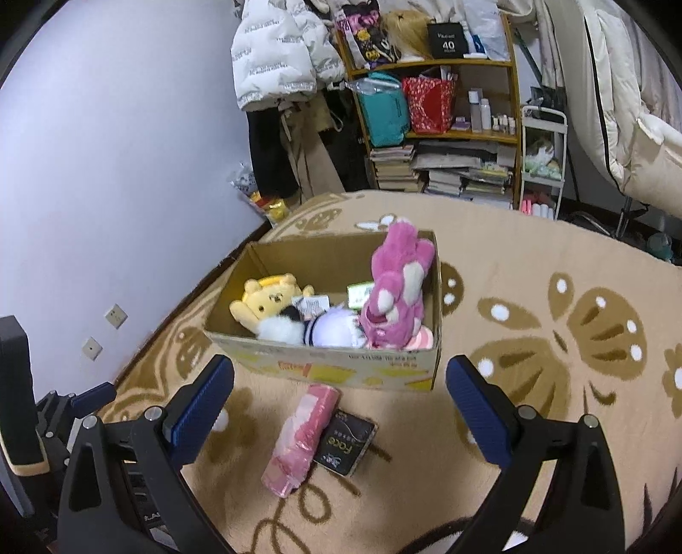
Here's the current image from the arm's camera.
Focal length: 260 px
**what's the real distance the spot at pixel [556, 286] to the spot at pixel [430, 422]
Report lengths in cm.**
Close to 27.1 centimeters.

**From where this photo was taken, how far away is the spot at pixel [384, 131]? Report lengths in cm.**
96.1 centimeters, roughly.

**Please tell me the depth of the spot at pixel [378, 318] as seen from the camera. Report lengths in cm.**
22.5 centimeters from the camera.

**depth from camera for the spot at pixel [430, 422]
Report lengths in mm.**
Maybe 237 millimeters.

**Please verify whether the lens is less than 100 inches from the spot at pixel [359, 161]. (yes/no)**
Yes

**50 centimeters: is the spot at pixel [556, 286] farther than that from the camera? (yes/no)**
No

